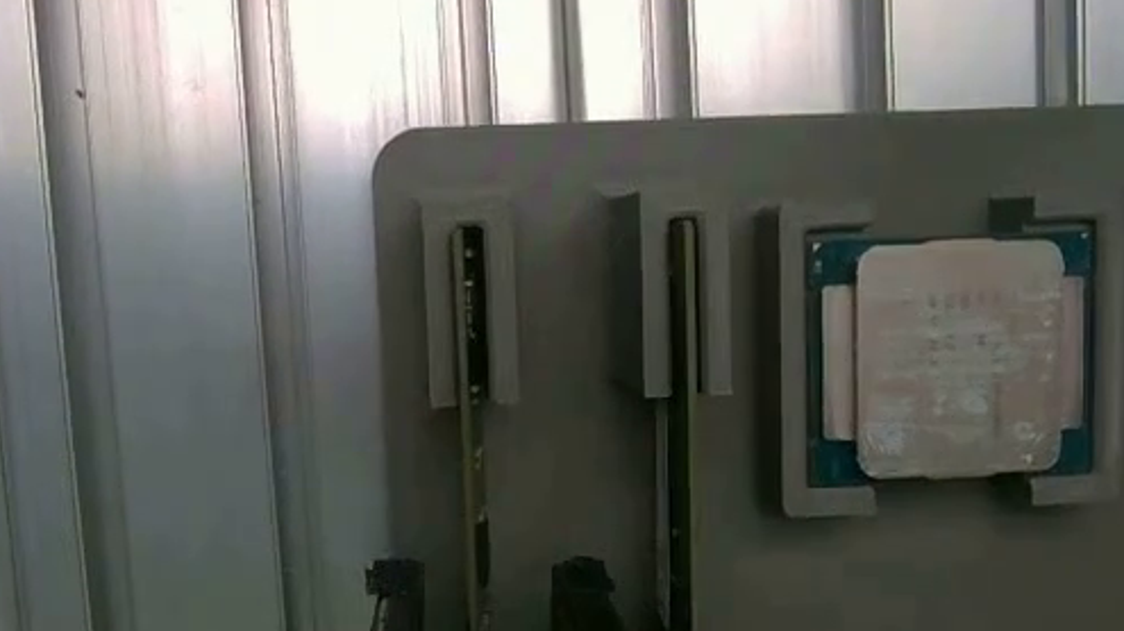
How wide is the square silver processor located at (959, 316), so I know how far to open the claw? The true width of the square silver processor located at (959, 316) is 38mm.
